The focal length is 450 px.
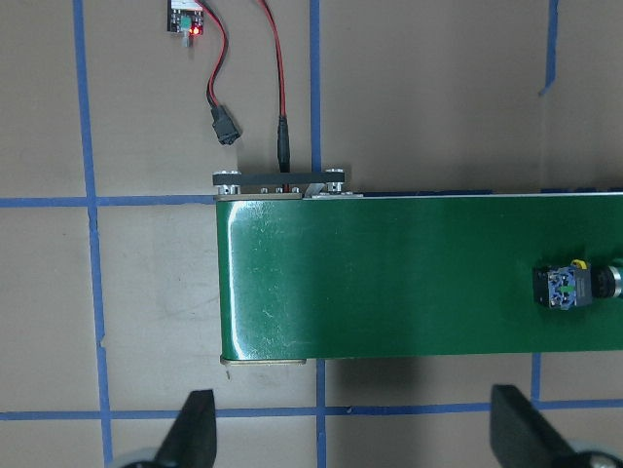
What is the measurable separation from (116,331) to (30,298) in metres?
0.098

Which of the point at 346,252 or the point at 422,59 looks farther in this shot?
the point at 422,59

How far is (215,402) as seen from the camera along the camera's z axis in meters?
0.503

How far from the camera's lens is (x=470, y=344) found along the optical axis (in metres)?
0.423

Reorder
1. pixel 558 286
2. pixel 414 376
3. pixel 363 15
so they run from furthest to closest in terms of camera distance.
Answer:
pixel 414 376, pixel 363 15, pixel 558 286

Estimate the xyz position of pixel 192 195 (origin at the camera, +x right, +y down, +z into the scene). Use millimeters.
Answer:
(-129, -42, 477)

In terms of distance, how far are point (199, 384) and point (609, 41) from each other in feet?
1.863

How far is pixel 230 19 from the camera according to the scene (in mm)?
456

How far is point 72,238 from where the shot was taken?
481 millimetres

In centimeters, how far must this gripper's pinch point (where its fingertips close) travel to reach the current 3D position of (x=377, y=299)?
26.1

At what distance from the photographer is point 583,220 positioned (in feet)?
1.349

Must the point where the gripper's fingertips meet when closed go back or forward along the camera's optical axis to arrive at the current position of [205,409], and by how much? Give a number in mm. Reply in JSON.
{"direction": "back", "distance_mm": 26}

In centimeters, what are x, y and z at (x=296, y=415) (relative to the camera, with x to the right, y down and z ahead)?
(-2.0, 20.1, 50.6)

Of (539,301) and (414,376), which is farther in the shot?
(414,376)

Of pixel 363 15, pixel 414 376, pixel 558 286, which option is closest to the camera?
pixel 558 286

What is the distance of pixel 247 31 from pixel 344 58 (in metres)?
0.102

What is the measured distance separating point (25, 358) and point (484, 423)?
0.515 metres

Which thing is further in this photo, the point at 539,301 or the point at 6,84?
the point at 6,84

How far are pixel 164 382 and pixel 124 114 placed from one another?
291 mm

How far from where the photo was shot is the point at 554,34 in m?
0.462

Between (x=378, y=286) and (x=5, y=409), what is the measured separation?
0.438 meters

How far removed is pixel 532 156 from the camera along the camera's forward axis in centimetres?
47.6

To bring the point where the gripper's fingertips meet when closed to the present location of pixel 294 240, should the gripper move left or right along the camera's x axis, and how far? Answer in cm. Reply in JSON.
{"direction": "left", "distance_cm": 3.0}

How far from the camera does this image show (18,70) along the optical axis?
0.461 m

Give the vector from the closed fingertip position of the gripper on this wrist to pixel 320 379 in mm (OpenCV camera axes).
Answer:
(-5, 102, 340)

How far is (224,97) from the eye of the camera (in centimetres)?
46.6

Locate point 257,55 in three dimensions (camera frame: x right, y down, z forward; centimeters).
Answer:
(-5.8, -18.4, 46.1)
